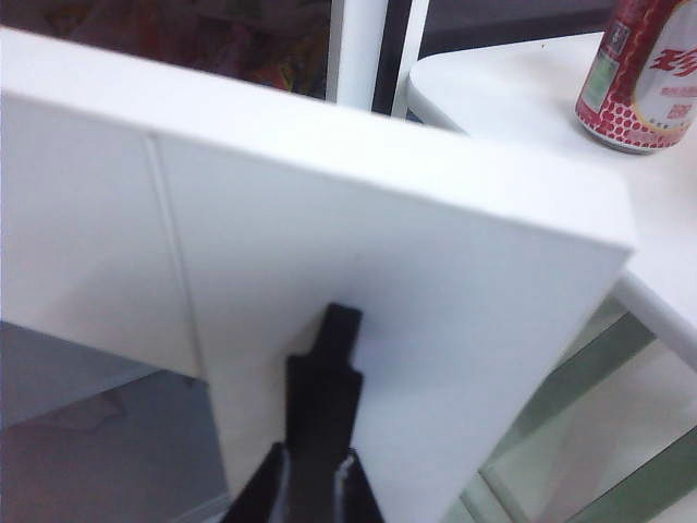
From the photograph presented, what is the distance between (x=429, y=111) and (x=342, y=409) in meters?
0.298

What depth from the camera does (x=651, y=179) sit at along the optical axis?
294 millimetres

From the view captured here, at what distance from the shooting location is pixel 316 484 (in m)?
0.098

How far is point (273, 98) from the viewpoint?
96 mm

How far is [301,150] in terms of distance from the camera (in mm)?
88

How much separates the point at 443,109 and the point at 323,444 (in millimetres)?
293

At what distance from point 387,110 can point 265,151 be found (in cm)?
30.1

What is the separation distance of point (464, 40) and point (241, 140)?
335mm

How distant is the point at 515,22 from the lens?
37.9 centimetres

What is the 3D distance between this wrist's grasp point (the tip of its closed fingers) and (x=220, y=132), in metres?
0.063

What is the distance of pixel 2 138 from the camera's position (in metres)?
0.097

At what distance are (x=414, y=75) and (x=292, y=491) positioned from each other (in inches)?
12.64

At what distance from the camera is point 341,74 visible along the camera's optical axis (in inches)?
13.49

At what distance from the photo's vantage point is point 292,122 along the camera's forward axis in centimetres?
9.2

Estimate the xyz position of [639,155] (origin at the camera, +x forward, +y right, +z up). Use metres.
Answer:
(0.311, 0.177, 0.068)

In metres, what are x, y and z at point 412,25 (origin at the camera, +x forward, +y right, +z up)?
(0.335, 0.037, 0.160)

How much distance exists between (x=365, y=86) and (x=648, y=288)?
22.4cm

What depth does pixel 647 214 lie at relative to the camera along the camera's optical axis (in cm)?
27.1

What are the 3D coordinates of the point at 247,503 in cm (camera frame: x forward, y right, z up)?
(7.8, -1.7, -3.8)
